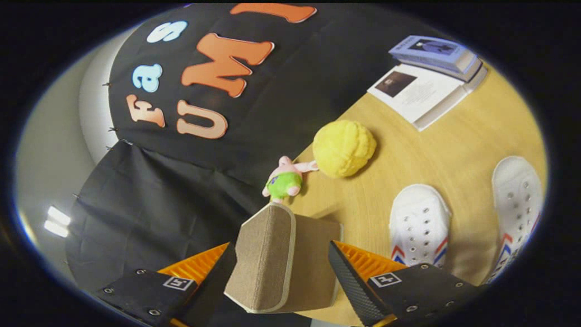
Is the brown fabric storage box near (276, 259) nearer the camera than point (403, 76) is? (yes/no)
Answer: Yes.
is point (167, 213) behind point (294, 230) depth-wise
(yes/no)
Answer: Yes.
How far from the camera would you say point (170, 171) is (centimetres)? Digits only.
Answer: 100.6
How far into the scene is point (257, 197), counting from the camera (centimetres)? Digits only.
Answer: 121.6
